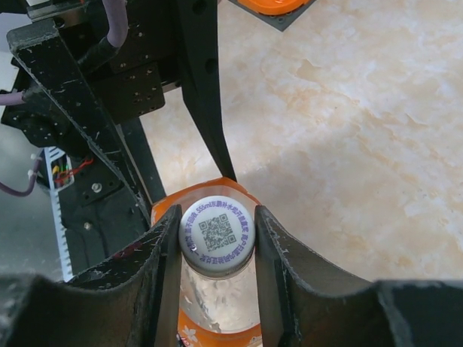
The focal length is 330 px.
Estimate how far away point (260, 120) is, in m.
0.43
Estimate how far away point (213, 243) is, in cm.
12.3
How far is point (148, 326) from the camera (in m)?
0.07
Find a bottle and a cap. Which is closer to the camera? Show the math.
Bottle: at (219, 299), depth ≈ 36.0 cm
Cap: at (217, 233), depth ≈ 12.4 cm
Depths: 12.4 < 36.0
Answer: cap
